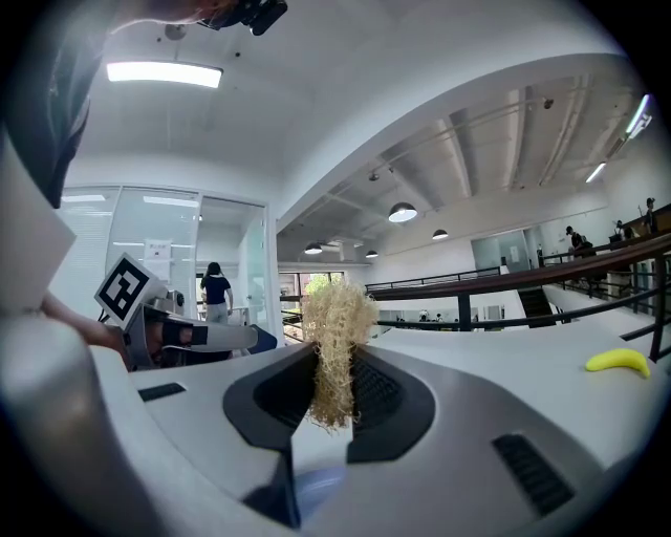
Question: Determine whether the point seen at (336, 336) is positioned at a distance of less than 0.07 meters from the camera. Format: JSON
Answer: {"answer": false}

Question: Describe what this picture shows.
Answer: A wide-angle view from a gripper holding a tangled bundle of straw-coloured fibres over a white surface, with a yellow banana to the right and a bright indoor space with railings and glass doors behind.

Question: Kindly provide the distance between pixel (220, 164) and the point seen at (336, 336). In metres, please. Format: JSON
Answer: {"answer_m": 2.84}

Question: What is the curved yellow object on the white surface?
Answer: It looks like a banana.

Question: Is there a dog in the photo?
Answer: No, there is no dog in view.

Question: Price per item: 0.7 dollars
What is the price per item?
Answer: The price per item is 0.7 dollars.

